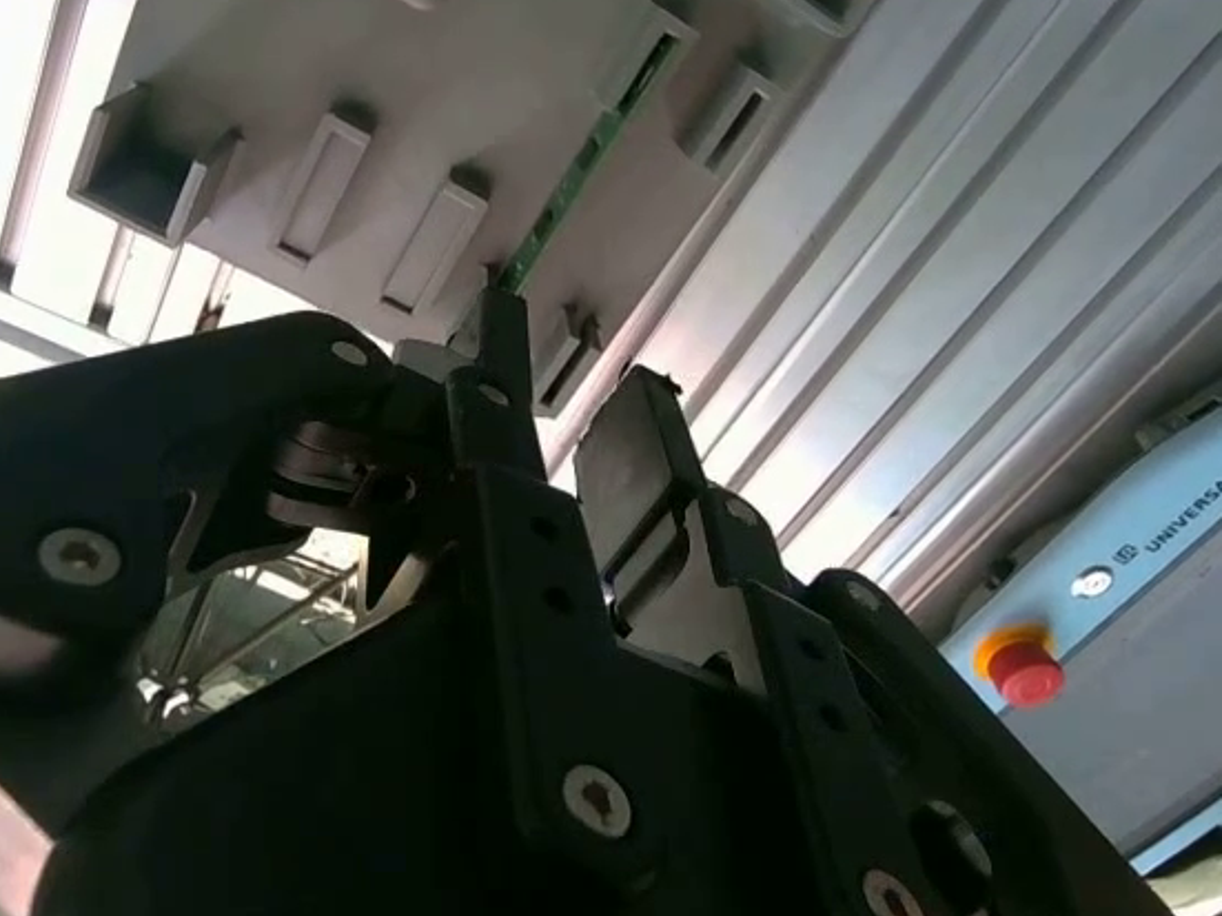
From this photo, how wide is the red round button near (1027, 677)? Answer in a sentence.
I'd estimate 1.0 in.
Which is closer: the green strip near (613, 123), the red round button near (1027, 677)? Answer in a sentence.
The green strip is closer to the camera.
